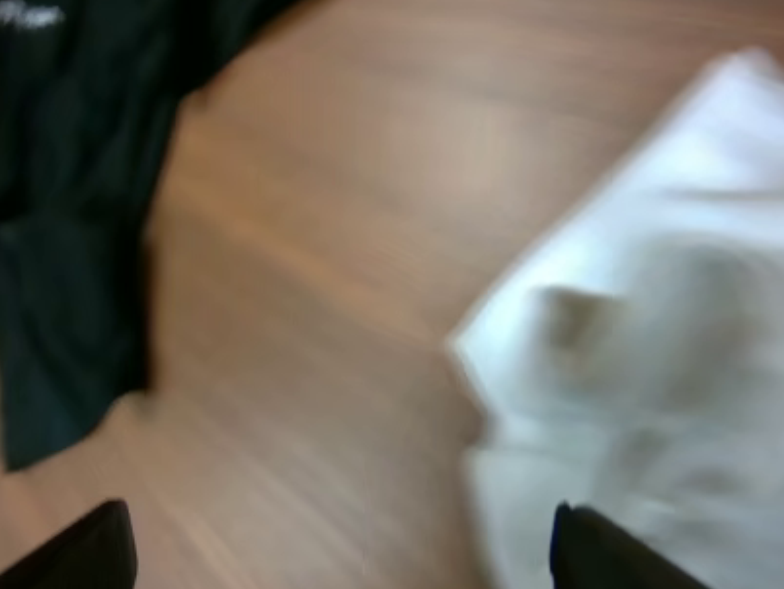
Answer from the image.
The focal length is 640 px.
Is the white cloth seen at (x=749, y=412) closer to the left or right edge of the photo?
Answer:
right
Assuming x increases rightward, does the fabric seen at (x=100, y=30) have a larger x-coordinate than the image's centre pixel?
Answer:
no
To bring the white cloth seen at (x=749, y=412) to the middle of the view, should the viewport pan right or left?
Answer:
right
